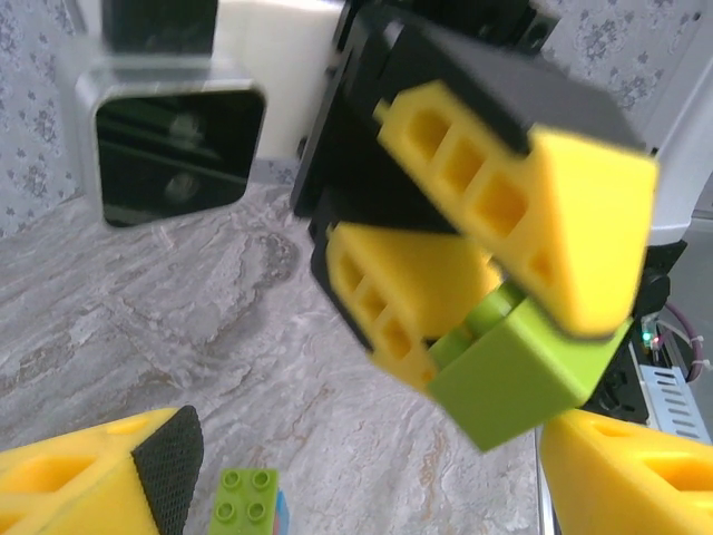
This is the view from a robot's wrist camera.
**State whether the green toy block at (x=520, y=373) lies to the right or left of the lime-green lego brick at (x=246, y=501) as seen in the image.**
right

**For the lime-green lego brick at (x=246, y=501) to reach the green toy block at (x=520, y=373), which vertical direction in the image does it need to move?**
up

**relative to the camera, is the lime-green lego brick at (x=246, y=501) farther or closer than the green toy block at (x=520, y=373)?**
farther

